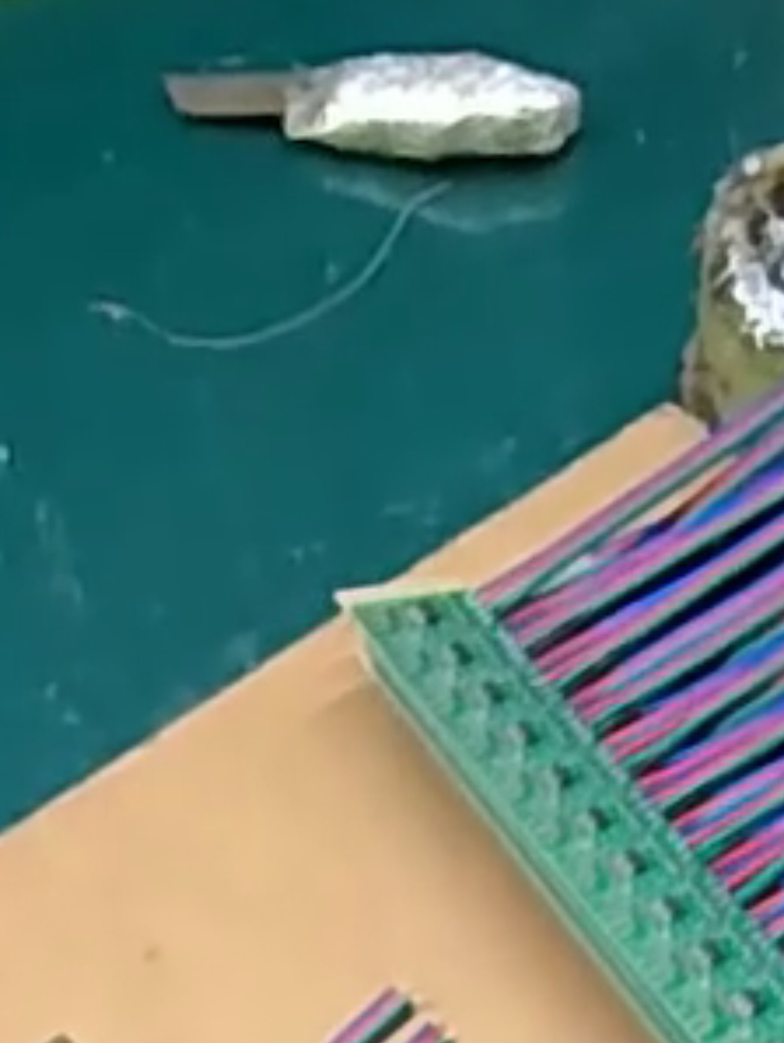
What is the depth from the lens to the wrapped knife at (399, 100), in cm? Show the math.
Opposite edges: (171, 105), (583, 105)
Physical size across the line of sight ≈ 11.9 cm
Size in the image = 583 − 171 = 412 px
Focal length ≈ 2000 px
Depth = focal length × physical size / size in the image = 2000 × 11.9 / 412 = 57.8 cm
